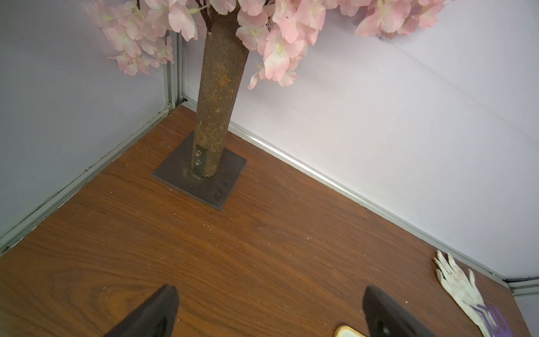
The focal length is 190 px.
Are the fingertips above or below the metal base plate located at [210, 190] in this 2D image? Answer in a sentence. The fingertips appear below the metal base plate located at [210, 190] in the 2D image.
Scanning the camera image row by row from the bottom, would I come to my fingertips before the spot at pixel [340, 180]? Yep.
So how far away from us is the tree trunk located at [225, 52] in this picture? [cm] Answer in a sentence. Along the camera's viewing axis, the tree trunk is 21.1 centimetres out.
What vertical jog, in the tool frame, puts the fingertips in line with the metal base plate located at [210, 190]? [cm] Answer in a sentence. The gripper's vertical error to the metal base plate located at [210, 190], expressed in its own frame, is 10.0 centimetres down.
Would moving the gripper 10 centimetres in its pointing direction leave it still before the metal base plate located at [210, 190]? yep
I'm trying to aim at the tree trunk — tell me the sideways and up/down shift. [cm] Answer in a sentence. Getting the TCP in line with the tree trunk takes 5.0 centimetres left and 11.3 centimetres up.
